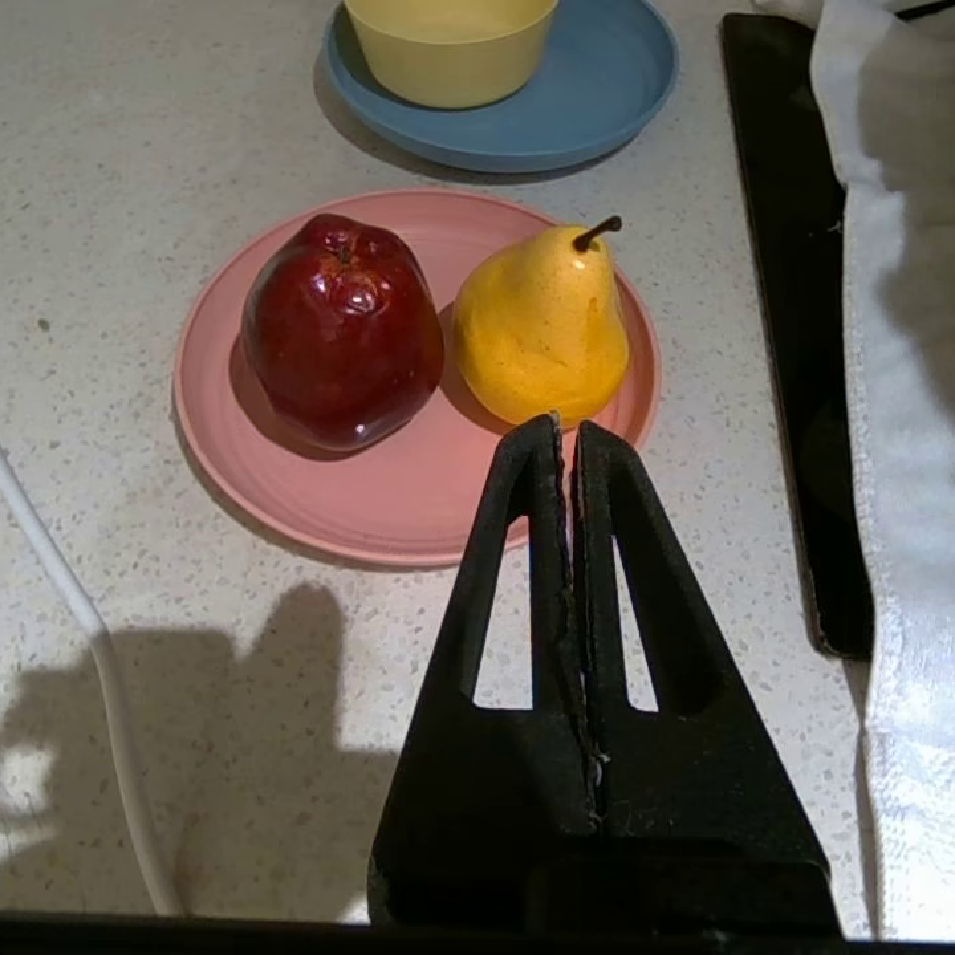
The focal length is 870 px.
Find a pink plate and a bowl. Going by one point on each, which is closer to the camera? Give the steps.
Pink plate: at (378, 506), depth ≈ 35.4 cm
Bowl: at (454, 51), depth ≈ 45.1 cm
Depths: 35.4 < 45.1
Answer: pink plate
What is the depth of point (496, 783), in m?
0.08
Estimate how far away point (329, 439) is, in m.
0.34
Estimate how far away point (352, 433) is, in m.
0.34
